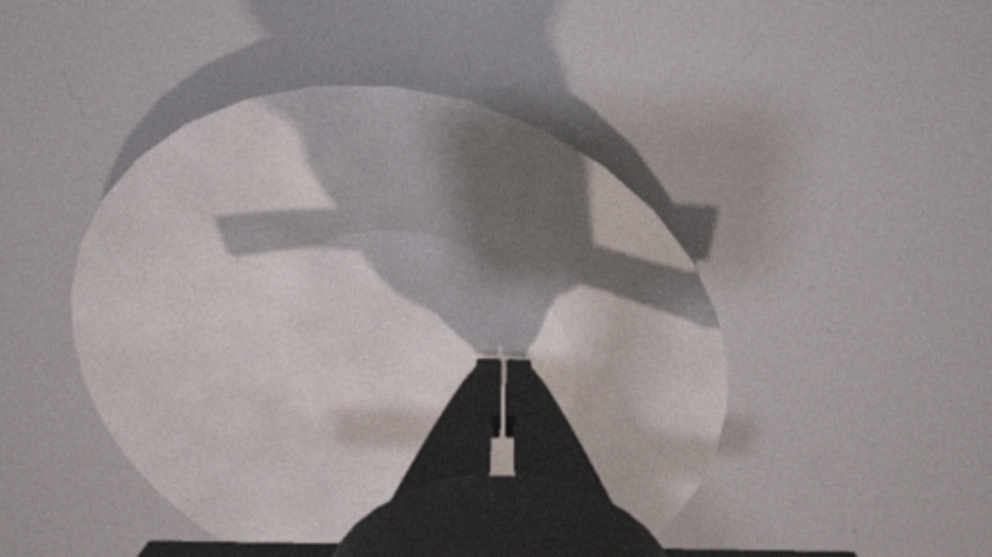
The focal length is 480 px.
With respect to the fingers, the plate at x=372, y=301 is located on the left.
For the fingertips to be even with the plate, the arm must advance 0.8 cm.
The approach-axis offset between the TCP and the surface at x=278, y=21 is 0.9 cm.
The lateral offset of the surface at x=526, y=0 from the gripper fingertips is 0.6 cm to the right.
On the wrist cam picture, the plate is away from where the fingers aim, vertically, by 2.0 cm up.
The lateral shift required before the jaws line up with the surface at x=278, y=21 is 5.7 cm to the left.
